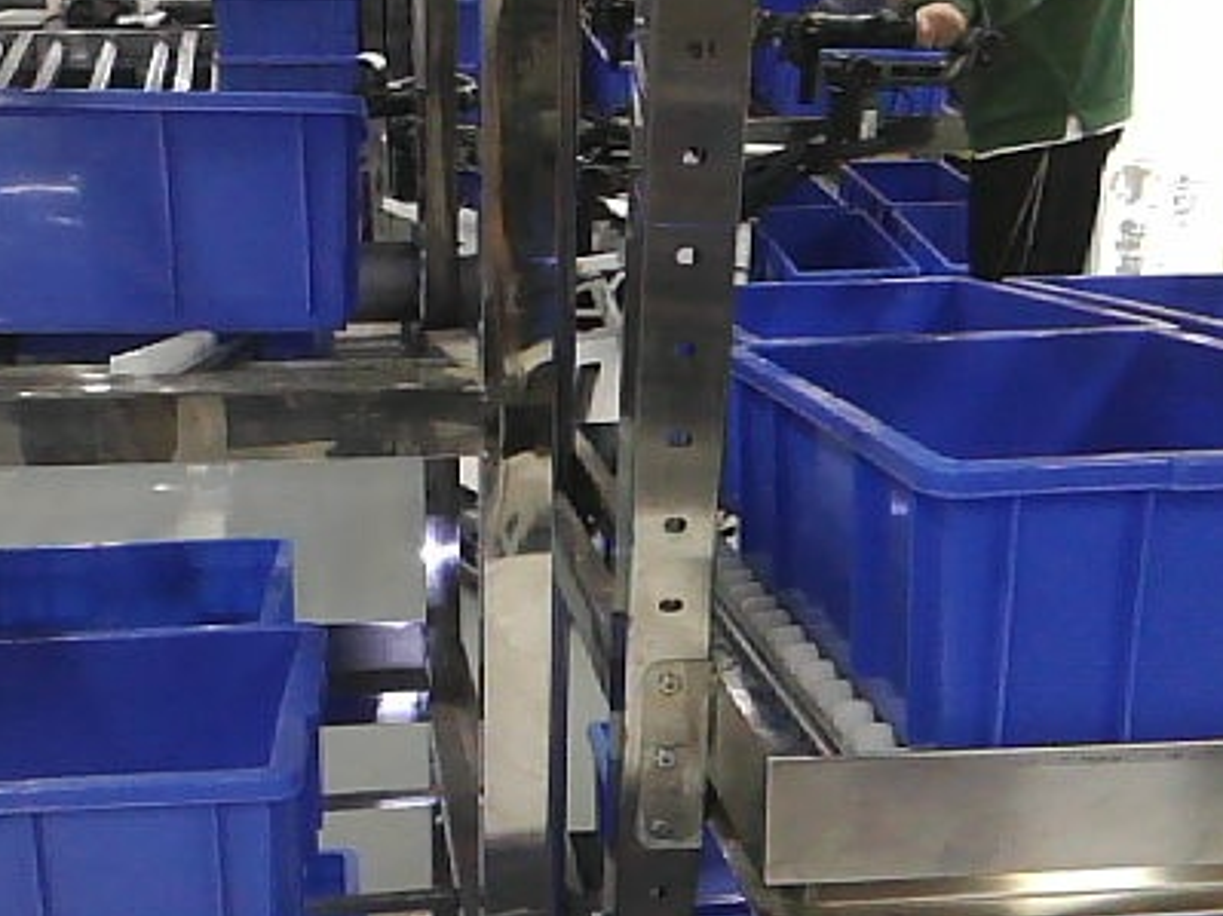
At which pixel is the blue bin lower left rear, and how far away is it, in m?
(93, 586), 1.567 m
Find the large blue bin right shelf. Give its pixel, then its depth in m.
(1074, 528), 0.748 m
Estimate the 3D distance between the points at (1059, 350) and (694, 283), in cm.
52.5
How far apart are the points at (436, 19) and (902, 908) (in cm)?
91.2
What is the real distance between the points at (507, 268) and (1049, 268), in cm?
282.7
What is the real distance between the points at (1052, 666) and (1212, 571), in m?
0.093
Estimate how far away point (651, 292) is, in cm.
77.1
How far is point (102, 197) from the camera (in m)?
1.114
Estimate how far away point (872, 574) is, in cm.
86.0
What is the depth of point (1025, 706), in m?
0.771
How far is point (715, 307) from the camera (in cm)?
77.8
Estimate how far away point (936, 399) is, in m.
1.165
